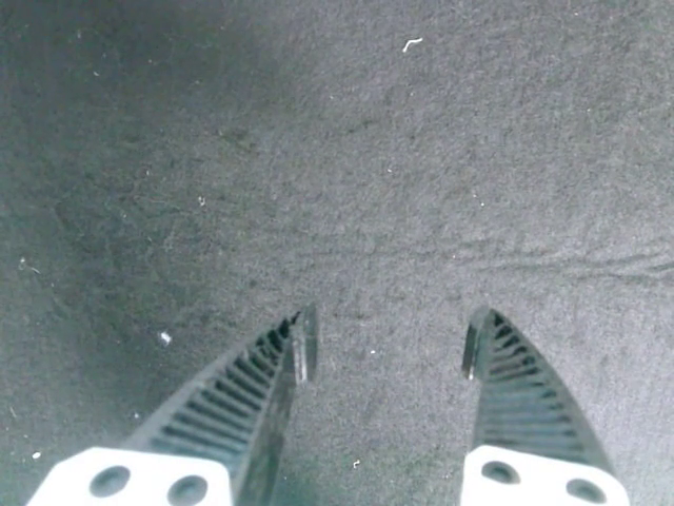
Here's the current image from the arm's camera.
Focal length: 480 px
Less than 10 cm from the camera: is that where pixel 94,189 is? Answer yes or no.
No

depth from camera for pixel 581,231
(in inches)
9.3 in

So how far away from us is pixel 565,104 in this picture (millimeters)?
222 mm

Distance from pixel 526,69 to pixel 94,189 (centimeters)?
21.4 cm

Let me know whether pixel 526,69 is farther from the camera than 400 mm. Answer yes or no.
No

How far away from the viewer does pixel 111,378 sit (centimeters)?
26.7 cm

